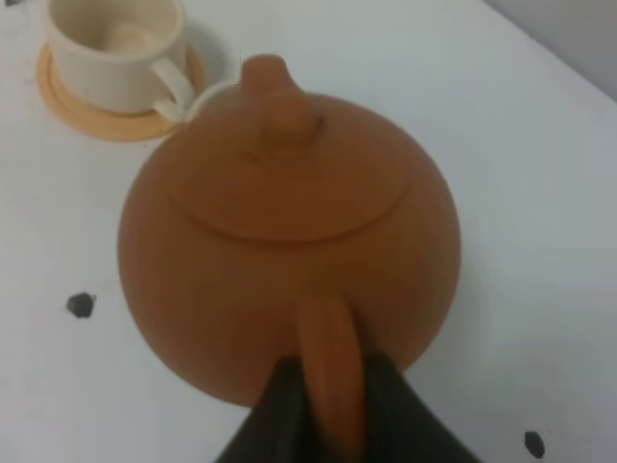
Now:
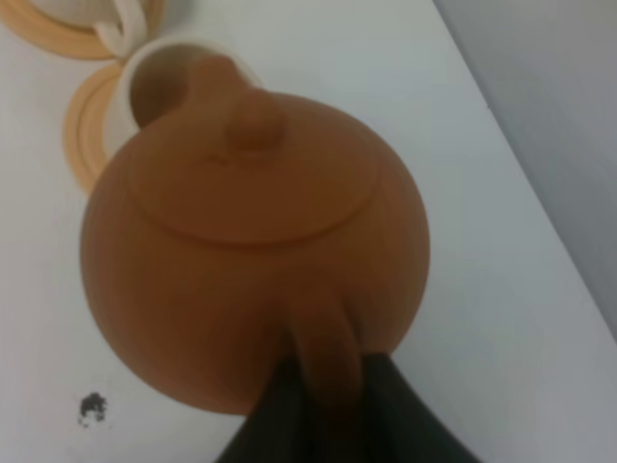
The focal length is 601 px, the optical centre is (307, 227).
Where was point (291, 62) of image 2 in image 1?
[328, 73]
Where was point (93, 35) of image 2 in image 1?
[154, 114]
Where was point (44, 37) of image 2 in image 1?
[117, 131]
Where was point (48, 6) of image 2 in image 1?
[111, 104]
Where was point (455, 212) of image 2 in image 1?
[536, 148]
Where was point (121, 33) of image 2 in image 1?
[174, 102]
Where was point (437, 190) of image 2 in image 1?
[510, 135]
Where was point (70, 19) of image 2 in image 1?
[132, 108]
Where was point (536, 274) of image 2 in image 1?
out of view
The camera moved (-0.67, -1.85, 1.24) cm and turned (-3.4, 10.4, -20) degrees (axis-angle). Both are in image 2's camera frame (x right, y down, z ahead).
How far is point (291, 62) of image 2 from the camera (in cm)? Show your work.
Match in image 1: (328, 73)
Lens distortion: small
Corrected for the turn = (328, 73) rotated by (3.4, -10.4, 20) degrees = (279, 32)
Parallax in y = 32 - 62 = -30 px
Pixels from centre = 32 - 227 = -195 px
Depth = (focal length * move down - pixels from centre * move ahead) / parallax = (601 * (-1.85) - (-195) * 1.24) / (-30) = (-1111.85 - (-241.8)) / (-30) = -870.05 / (-30) = 29.0 cm
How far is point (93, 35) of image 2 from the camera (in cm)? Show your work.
Match in image 1: (154, 114)
Lens distortion: small
Corrected for the turn = (154, 114) rotated by (3.4, -10.4, 20) degrees = (89, 0)
Parallax in y = 0 - 35 = -35 px
Pixels from centre = 0 - 227 = -227 px
Depth = (focal length * move down - pixels from centre * move ahead) / parallax = (601 * (-1.85) - (-227) * 1.24) / (-35) = (-1111.85 - (-281.48)) / (-35) = -830.37 / (-35) = 23.7 cm
